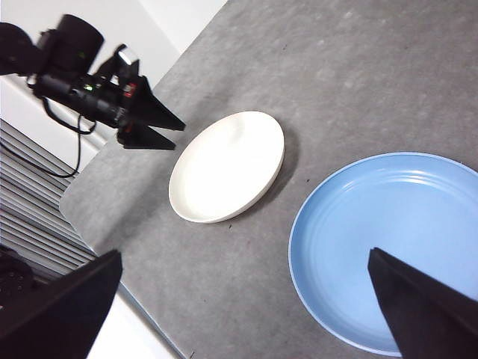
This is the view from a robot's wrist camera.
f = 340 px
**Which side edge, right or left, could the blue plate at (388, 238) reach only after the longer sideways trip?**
left

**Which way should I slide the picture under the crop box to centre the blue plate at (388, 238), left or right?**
left

